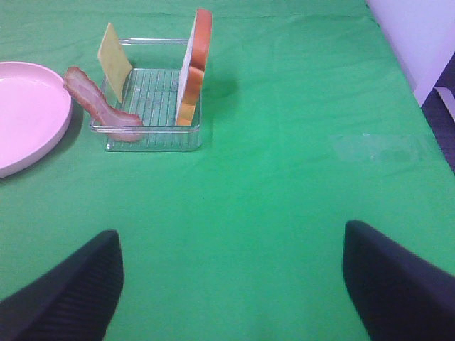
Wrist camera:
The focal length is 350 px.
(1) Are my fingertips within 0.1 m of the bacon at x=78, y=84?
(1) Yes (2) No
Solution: (2) No
